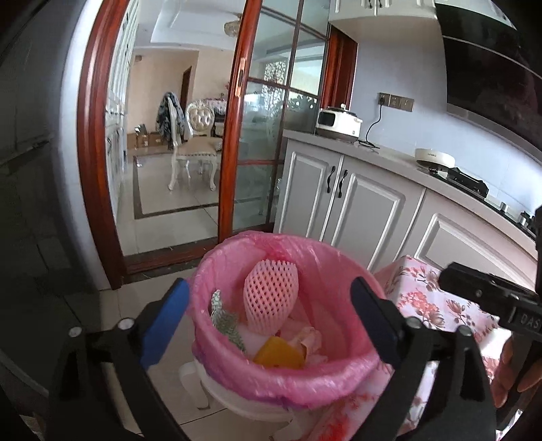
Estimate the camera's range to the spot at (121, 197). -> 6.1 ft from the camera.
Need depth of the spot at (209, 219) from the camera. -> Around 5.6 ft.
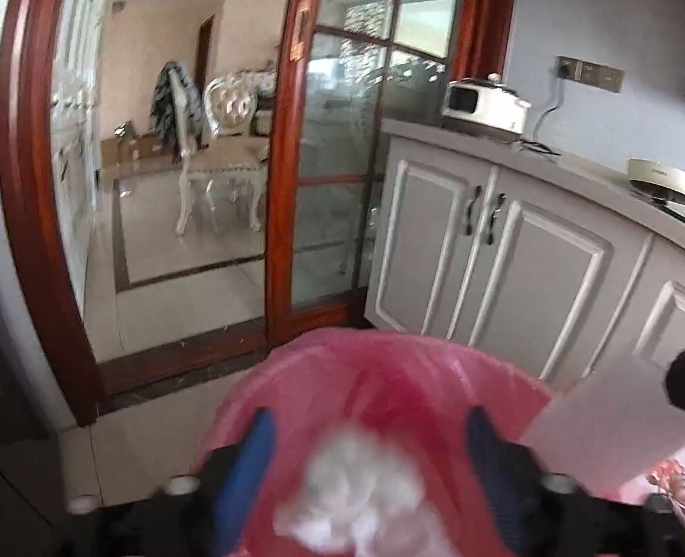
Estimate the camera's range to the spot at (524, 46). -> 3.5 ft from the camera.
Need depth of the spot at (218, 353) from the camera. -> Around 4.0 ft.
